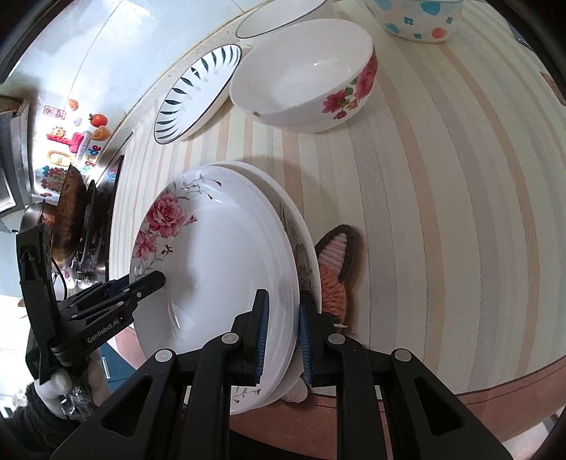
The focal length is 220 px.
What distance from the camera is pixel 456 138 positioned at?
10.5 centimetres

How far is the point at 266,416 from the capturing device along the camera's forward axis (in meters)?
0.152

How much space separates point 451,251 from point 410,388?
96 mm

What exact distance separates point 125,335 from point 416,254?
0.458 m

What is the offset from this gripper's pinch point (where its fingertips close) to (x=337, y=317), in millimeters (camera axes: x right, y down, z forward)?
(36, 15, 7)

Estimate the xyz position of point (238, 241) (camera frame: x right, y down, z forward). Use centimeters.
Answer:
(-3.2, 0.1, 15.7)

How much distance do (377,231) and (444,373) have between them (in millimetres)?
111

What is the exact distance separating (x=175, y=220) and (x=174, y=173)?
109 mm

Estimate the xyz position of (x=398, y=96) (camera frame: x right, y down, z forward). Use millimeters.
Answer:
(94, -116, 129)

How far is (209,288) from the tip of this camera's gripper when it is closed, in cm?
7.2

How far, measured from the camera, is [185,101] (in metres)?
0.283

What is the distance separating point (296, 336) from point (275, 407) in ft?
0.351

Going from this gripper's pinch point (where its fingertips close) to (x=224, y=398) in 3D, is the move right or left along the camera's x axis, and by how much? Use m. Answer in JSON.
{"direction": "left", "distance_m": 0.018}

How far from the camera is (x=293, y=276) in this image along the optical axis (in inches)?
4.35

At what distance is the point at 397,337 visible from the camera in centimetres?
11.6

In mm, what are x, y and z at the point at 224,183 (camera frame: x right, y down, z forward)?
(-41, -41, 151)

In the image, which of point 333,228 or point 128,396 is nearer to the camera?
point 128,396

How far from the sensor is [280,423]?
0.474ft

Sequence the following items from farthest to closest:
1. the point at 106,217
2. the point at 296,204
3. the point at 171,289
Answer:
the point at 106,217 > the point at 171,289 > the point at 296,204

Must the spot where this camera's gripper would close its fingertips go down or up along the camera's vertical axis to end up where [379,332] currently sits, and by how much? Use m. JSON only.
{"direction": "down", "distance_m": 0.023}

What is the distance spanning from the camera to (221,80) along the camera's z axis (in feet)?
0.804

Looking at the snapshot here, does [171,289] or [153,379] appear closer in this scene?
[153,379]

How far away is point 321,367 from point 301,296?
0.045 m

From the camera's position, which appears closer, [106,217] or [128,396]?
[128,396]

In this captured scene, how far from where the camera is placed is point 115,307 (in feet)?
0.428

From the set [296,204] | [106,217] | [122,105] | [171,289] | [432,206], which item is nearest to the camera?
[432,206]

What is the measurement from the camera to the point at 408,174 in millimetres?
124
